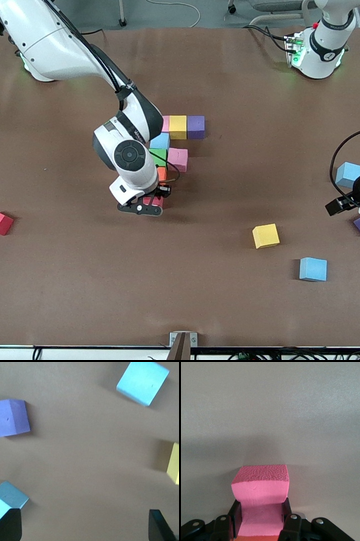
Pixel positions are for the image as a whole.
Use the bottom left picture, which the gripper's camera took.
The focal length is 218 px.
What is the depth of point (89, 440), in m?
0.418
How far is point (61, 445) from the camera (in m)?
0.424
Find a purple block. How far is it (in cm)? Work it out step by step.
Location: (3, 418)
Opposite edges: (0, 400), (7, 436)
Span in pixels = √((7 - 0)² + (436 - 400)²) = 37 px
Real span ≈ 6.0 cm
Distance from the camera = focal length · real span / span in pixels = 218 · 6.0 / 37 = 35.4 cm
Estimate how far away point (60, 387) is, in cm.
40.8
